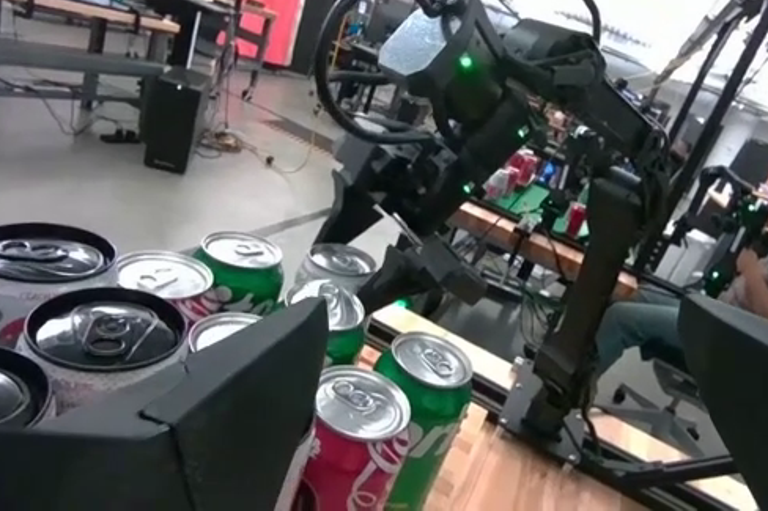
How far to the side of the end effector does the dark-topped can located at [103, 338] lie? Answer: About 14.6 cm to the left.
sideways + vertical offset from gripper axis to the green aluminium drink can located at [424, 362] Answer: Move the gripper 3.4 cm to the left and 12.7 cm down.
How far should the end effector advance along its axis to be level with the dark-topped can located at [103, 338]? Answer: Roughly 6.9 cm.
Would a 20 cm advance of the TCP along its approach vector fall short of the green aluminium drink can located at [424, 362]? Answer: no
